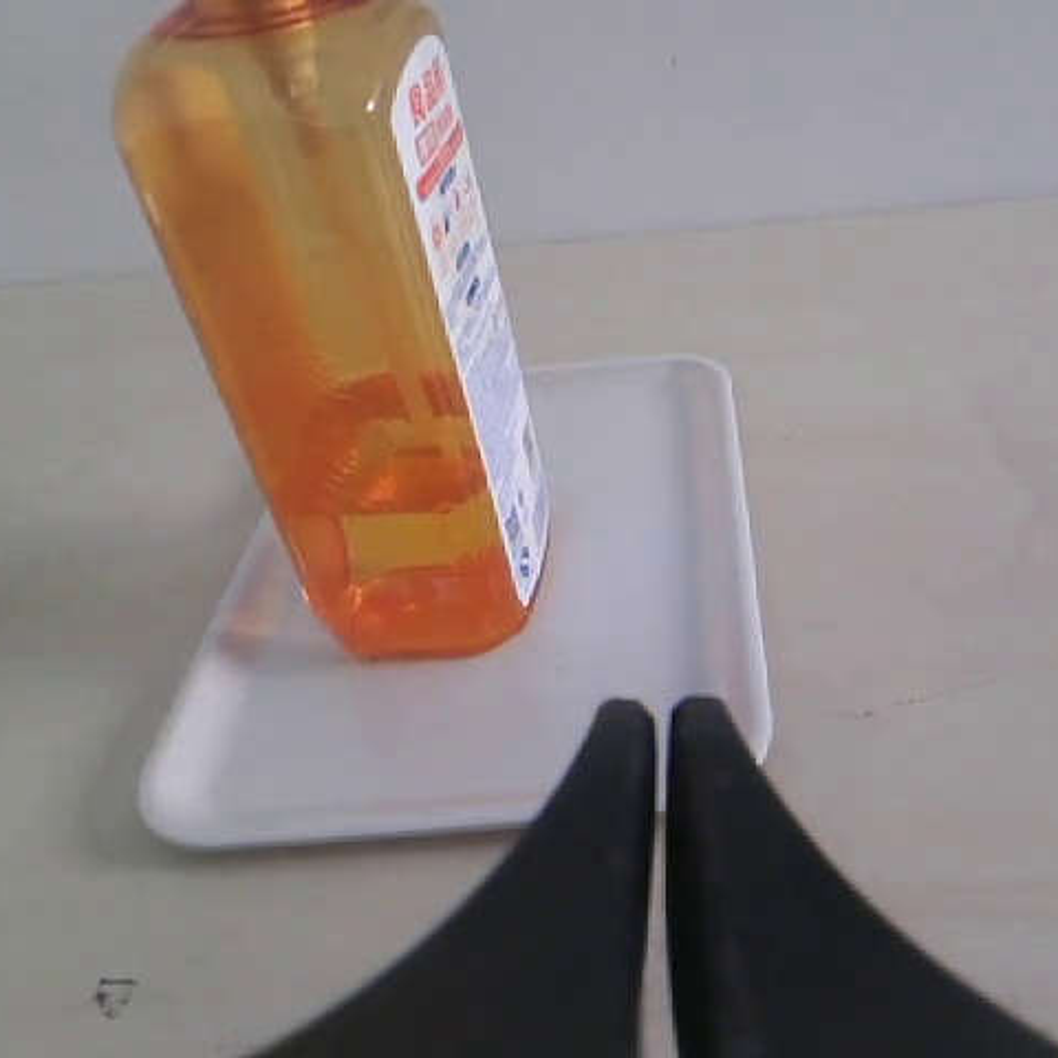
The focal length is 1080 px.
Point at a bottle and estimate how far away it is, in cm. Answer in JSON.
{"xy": [289, 131], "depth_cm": 27.5}
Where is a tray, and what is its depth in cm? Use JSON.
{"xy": [294, 743], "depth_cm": 35.5}
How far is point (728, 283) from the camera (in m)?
0.59
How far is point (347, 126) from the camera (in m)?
0.28
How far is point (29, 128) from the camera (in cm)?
62.4
